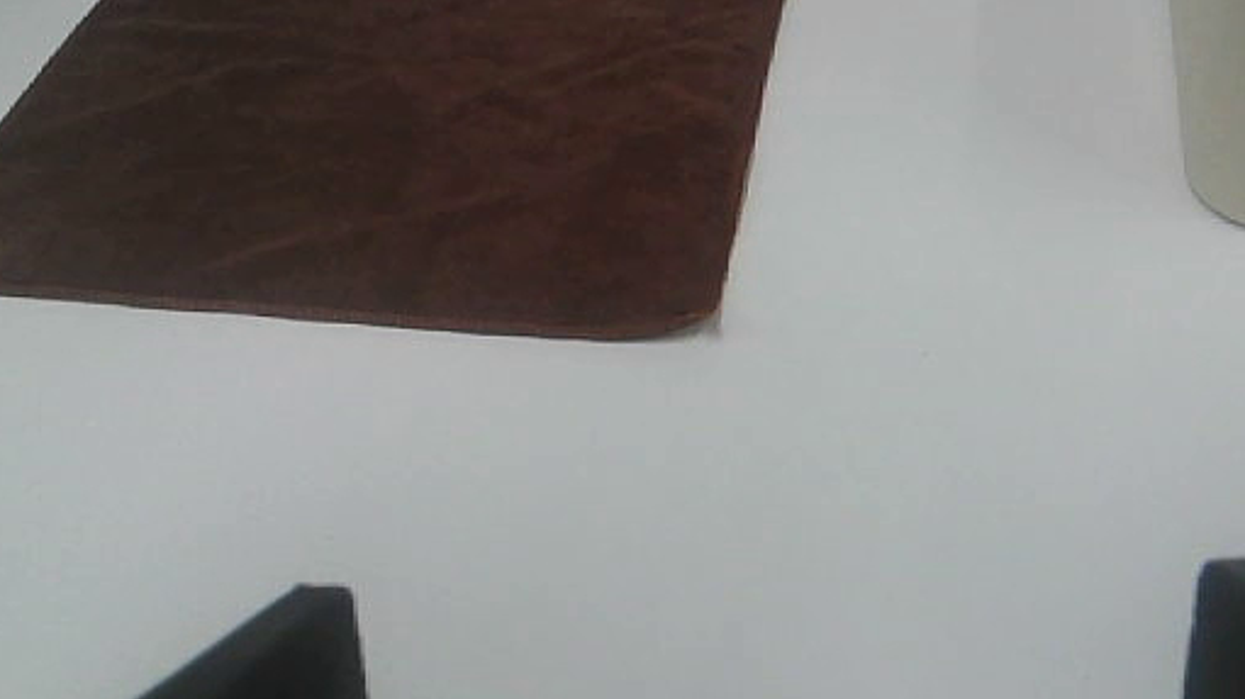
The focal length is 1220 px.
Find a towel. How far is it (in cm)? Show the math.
Location: (398, 71)
Opposite edges: (34, 79), (762, 97)
Span in the image = sqrt((762 - 34)**2 + (97 - 79)**2) = 728 px
Real span ~ 32.8 cm
Depth = focal length * real span / span in the image = 1220 * 32.8 / 728 = 55.0 cm
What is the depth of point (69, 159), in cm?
52.0
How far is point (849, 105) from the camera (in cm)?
53.3
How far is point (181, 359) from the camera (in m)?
0.454
